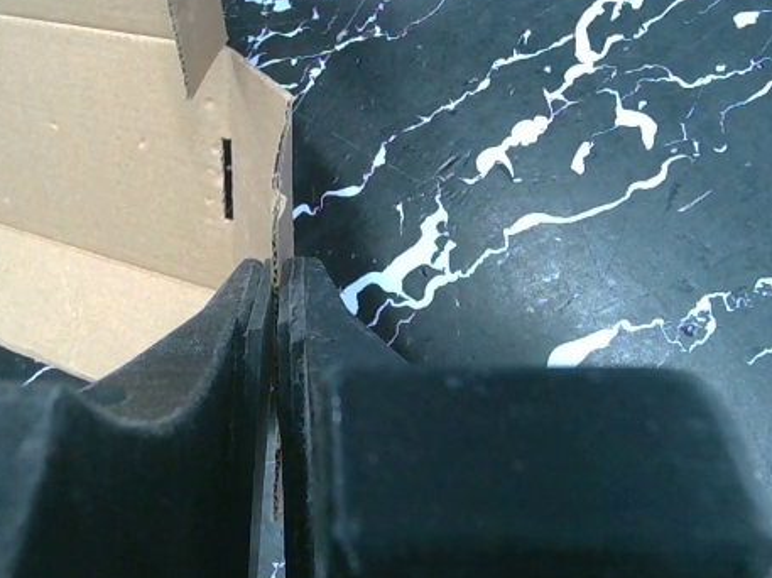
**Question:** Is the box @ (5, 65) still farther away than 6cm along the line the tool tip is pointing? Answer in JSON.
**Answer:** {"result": true}

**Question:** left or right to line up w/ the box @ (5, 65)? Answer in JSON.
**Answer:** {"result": "left"}

